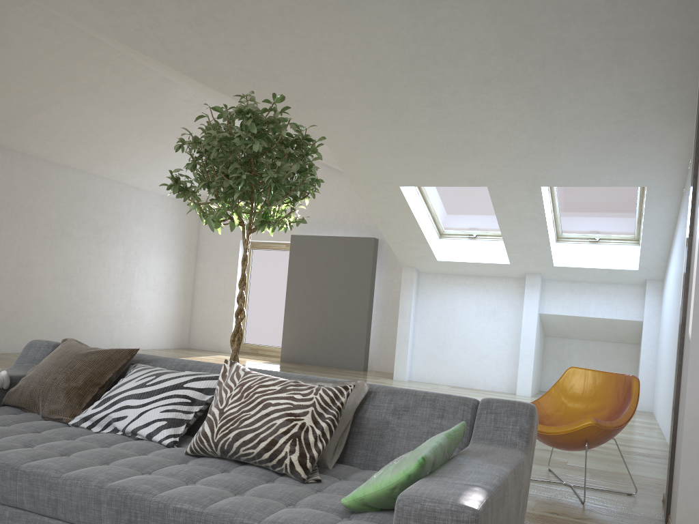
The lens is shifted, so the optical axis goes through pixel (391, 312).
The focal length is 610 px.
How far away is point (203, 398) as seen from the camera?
243 centimetres

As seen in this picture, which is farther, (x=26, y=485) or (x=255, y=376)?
(x=255, y=376)

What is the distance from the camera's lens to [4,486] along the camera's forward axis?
6.22 feet

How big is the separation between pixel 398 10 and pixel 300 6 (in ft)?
2.73

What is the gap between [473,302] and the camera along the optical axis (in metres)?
8.92

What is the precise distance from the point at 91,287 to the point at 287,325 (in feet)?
10.4

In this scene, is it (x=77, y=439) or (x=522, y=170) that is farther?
(x=522, y=170)

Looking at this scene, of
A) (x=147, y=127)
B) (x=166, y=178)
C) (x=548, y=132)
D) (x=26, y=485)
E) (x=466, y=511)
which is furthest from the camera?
(x=166, y=178)

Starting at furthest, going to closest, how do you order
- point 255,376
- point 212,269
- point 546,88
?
point 212,269 → point 546,88 → point 255,376

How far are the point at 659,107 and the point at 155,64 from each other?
5.00 metres

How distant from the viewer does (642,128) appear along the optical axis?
540 centimetres

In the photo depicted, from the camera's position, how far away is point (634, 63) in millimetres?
4767

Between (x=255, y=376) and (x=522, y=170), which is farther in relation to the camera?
(x=522, y=170)

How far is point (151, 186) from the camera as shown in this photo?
34.1 ft

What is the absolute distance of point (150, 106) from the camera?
8080mm

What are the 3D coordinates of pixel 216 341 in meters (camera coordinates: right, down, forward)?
(-3.34, 0.56, 11.57)

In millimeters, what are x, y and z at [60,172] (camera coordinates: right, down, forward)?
(-4865, -2048, 8905)

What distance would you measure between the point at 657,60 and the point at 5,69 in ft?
21.8

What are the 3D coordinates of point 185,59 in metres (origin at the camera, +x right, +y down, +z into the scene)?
(-1.99, -2.45, 5.85)

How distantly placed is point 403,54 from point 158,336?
7734 millimetres

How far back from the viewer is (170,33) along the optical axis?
5567 mm

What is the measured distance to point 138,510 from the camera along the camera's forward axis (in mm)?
1699

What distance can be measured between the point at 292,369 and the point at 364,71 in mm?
5149
